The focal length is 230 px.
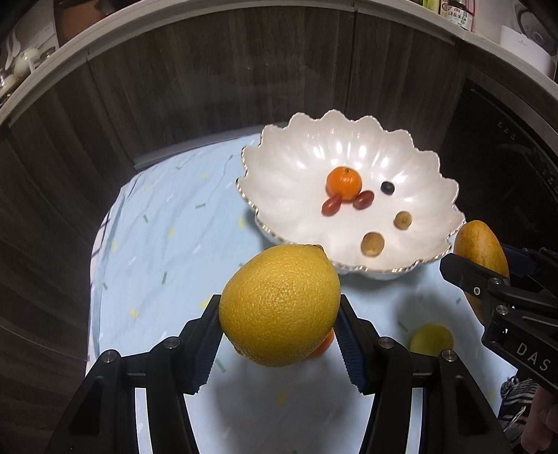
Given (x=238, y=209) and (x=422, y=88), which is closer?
(x=238, y=209)

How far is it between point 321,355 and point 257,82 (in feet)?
1.700

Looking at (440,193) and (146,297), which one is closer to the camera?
(146,297)

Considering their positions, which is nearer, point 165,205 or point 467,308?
point 467,308

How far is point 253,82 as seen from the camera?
434 millimetres

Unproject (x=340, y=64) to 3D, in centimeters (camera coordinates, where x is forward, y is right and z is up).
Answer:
(42.3, 14.4, 38.9)

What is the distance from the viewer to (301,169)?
0.329 metres

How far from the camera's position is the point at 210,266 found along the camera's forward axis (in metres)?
0.249

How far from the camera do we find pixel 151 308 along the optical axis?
214 mm

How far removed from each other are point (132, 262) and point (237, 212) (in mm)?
158

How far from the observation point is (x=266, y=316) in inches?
3.18

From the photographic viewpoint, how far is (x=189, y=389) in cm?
5.8

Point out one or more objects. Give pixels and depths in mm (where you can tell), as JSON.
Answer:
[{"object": "mango", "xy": [479, 245]}, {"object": "light blue tablecloth", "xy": [163, 249], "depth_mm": 262}, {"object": "smaller yellow-green fruit", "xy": [430, 339], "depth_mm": 153}, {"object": "large yellow lemon", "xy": [279, 304], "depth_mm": 82}, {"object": "orange mandarin", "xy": [323, 346]}, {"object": "white scalloped bowl", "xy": [281, 182], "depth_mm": 308}]

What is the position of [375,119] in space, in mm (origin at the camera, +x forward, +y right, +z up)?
(320, 157, 178)

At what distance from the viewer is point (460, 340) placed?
0.172 meters

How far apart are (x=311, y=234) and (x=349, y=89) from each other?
443mm

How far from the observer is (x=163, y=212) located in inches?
11.83

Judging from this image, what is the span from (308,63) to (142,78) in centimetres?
36.6
